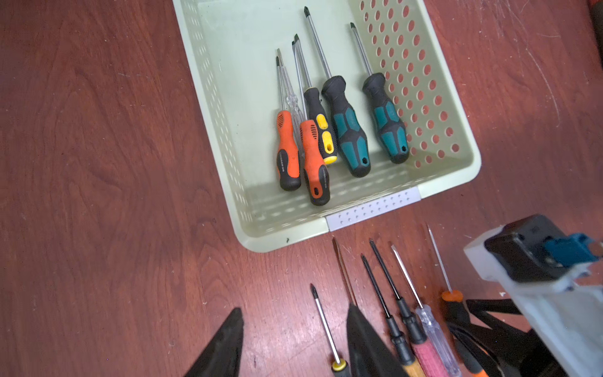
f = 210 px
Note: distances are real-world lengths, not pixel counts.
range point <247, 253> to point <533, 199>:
36.9 cm
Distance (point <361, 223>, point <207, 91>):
20.0 cm
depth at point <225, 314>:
21.7 cm
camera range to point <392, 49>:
23.7 cm
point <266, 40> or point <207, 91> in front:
point <207, 91>
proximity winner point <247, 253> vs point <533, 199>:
point <247, 253>
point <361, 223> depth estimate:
24.5 cm
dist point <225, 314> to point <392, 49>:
32.4 cm
